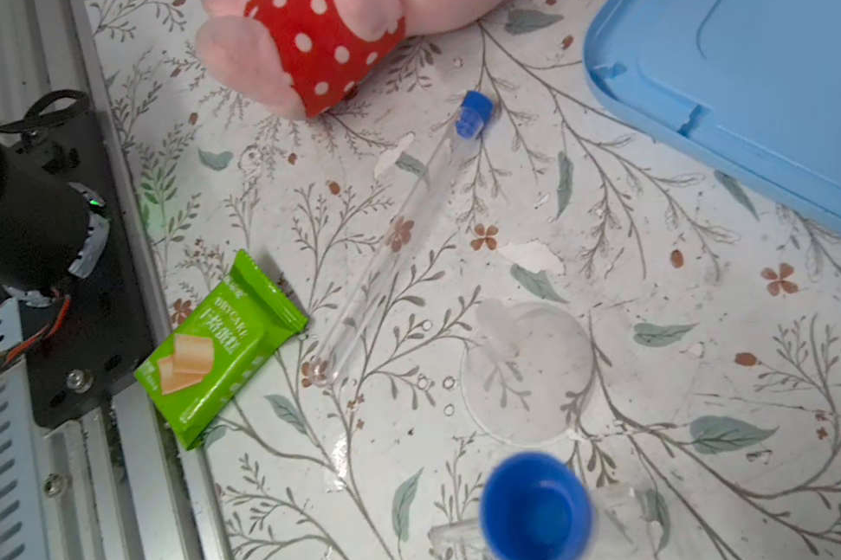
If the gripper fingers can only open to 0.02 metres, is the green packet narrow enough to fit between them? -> no
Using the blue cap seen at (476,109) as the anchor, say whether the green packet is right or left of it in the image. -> left
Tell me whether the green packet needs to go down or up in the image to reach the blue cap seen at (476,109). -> up
